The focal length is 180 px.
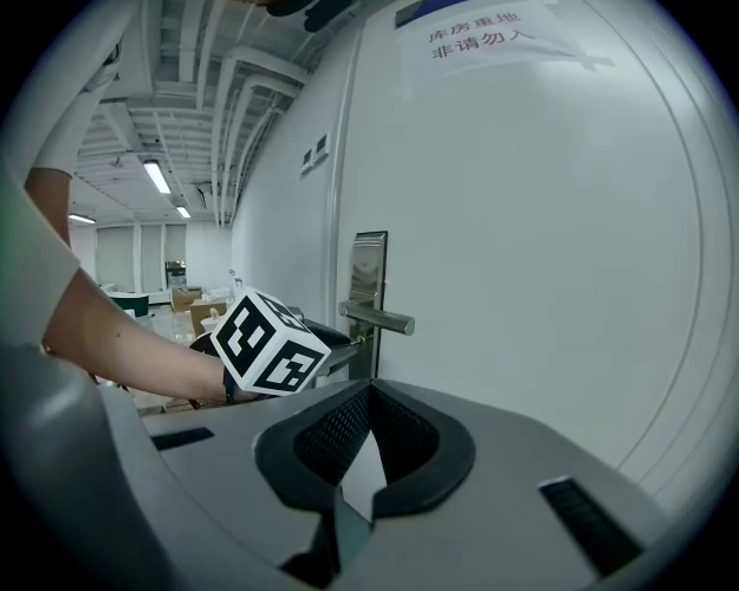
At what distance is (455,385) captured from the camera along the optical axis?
22.1 cm

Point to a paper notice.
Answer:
(487, 39)

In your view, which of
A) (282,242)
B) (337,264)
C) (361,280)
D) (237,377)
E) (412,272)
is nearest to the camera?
(237,377)

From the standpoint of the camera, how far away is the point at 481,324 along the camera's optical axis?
7.64 inches

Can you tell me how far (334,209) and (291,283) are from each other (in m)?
0.428

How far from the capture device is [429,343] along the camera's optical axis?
0.245 meters

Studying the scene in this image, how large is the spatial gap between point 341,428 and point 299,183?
2.685 feet

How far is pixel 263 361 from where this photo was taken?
120mm

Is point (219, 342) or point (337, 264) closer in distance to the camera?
point (219, 342)

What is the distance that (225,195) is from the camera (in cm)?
234.4

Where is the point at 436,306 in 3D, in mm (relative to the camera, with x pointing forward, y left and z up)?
(233, -92, -15)

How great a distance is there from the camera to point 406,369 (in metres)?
0.277

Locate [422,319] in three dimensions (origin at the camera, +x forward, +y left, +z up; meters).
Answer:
(0.250, -0.077, -0.035)

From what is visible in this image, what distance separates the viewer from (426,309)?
0.244m

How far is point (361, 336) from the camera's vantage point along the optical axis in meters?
0.325

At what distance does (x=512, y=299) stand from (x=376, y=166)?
0.980 feet

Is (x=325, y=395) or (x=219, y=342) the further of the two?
(x=219, y=342)

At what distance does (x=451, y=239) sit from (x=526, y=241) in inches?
3.52
